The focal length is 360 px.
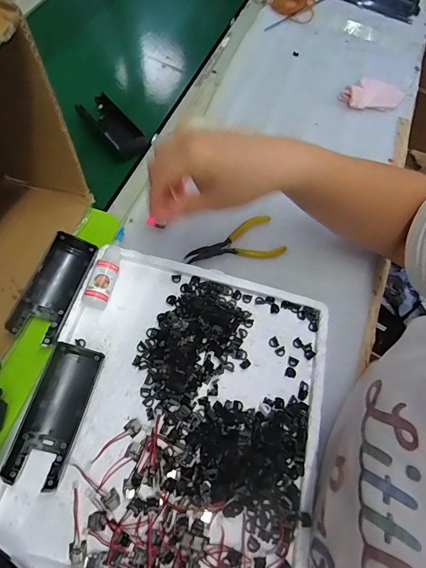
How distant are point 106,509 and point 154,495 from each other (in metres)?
0.04

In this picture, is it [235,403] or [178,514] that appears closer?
[178,514]

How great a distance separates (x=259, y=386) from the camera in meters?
0.35

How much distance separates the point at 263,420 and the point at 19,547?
0.21 meters

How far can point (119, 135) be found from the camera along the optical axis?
106.7 centimetres

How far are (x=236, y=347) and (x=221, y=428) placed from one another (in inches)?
2.98

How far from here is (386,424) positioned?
23.8 cm

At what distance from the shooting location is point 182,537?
290 mm

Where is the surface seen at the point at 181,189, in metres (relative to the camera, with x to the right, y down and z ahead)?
(-0.026, -0.078, 0.293)

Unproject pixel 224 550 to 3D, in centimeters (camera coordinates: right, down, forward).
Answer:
(0.9, 21.0, 29.3)

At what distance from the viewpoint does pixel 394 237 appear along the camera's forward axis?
0.38 meters

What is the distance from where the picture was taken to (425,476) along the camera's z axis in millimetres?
213

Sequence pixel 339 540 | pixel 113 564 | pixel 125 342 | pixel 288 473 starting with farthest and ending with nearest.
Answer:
pixel 125 342
pixel 288 473
pixel 113 564
pixel 339 540

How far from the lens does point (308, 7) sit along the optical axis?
2.103ft

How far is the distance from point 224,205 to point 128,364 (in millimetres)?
172

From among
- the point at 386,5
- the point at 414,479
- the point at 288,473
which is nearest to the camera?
the point at 414,479

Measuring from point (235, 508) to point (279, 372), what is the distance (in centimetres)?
12.1

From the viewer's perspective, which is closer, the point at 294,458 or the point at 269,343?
the point at 294,458

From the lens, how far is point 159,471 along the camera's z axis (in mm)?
303

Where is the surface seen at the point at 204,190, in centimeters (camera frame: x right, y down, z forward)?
(-0.7, -7.8, 29.5)

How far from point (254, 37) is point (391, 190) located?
0.41 m

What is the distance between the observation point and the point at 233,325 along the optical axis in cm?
36.5
